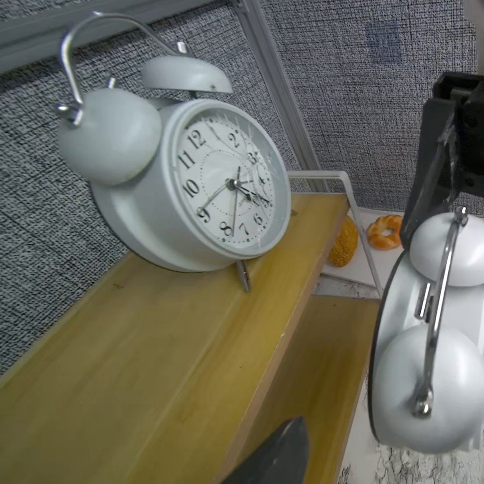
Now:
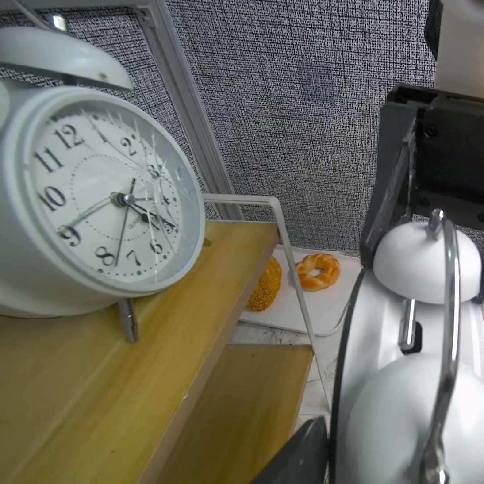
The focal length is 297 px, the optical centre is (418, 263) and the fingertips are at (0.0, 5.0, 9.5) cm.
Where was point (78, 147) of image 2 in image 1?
[202, 146]
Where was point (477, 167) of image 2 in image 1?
out of view
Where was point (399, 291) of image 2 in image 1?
[424, 273]
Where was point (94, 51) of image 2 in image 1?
[206, 67]
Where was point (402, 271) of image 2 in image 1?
[427, 258]
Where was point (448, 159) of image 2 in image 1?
out of view
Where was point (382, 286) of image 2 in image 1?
[413, 268]
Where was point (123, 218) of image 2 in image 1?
[234, 199]
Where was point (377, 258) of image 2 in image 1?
[412, 244]
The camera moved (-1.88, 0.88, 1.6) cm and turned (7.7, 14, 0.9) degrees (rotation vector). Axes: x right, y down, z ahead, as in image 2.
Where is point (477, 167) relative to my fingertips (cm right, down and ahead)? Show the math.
In image 1: out of view, so can't triangulate
Estimated depth ≈ 16.7 cm
Right of the camera ≈ 3.3 cm
Down from the camera ≈ -5.1 cm
Offset = (right, down, depth) − fingertips = (3.3, -5.1, 16.7) − (0.0, 5.0, 9.5) = (3.3, -10.1, 7.2) cm
Is that point where the fingertips would close? no
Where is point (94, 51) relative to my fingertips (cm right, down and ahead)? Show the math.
In image 1: (206, 67)
Lens distortion: small
Without the rotation = (206, 67) rotated by (-7.7, -14, -0.9) degrees = (94, 86)
Parallax in y = 86 − 51 = 35 px
Pixels from centre = 86 − 263 = -177 px
Depth = (focal length × move down − pixels from centre × move ahead) / parallax = (297 × 0.88 − (-177) × 1.6) / 35 = (261.36 − (-283.2)) / 35 = 544.56 / 35 = 15.6 cm
Right of the camera ≈ -17.1 cm
Down from the camera ≈ -10.5 cm
Offset = (right, down, depth) − fingertips = (-17.1, -10.5, 15.6) − (0.0, 5.0, 9.5) = (-17.1, -15.5, 6.1) cm
Is that point where the fingertips would close? no
